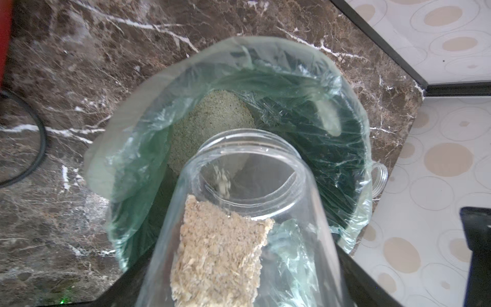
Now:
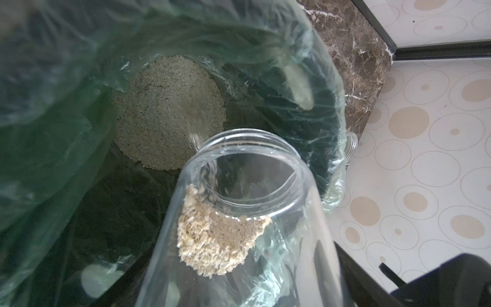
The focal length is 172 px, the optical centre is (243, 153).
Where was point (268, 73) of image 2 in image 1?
[302, 105]
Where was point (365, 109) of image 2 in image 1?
[396, 142]
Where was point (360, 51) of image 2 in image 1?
[387, 87]
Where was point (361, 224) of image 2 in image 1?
[397, 270]
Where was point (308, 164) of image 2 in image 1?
[336, 185]
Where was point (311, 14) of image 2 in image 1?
[337, 56]
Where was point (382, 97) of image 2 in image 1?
[414, 132]
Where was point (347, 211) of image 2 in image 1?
[379, 253]
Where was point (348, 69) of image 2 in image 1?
[376, 104]
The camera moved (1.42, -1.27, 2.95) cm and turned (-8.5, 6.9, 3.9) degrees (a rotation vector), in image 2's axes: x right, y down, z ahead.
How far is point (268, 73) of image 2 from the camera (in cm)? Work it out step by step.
Match in image 1: (302, 105)
Lens distortion: small, but non-square pixels can throw off triangulation
Depth: about 13.8 cm
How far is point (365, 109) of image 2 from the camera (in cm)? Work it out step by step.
Match in image 1: (396, 142)
Lens distortion: small
Corrected for the turn = (396, 142) rotated by (8.5, -6.9, -3.9) degrees = (364, 109)
Shift in x = 364 - 365 = -1 px, too small to triangulate
Depth: about 60.4 cm
